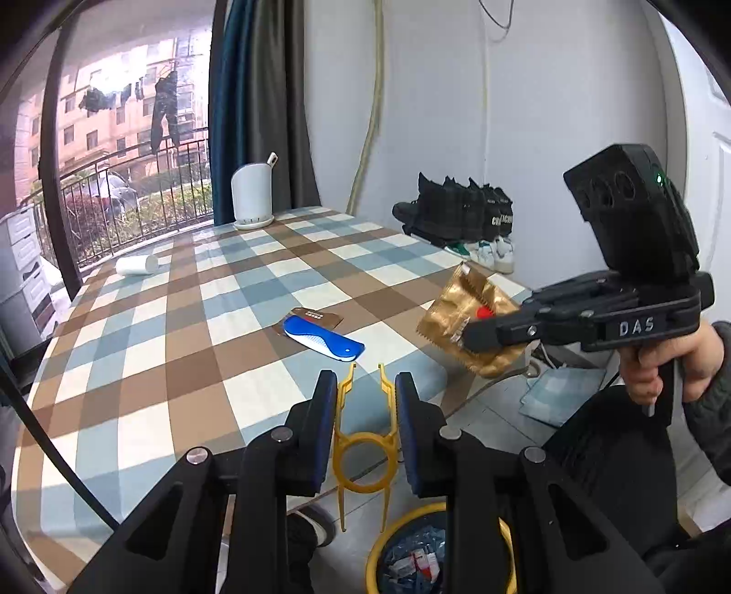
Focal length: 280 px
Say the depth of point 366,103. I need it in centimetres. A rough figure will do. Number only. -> 126
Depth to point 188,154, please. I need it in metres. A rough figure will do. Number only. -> 2.23
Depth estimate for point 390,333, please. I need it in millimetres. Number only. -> 311
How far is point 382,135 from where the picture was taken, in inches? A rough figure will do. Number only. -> 56
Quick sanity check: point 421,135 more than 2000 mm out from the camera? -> No
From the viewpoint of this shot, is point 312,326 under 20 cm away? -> No
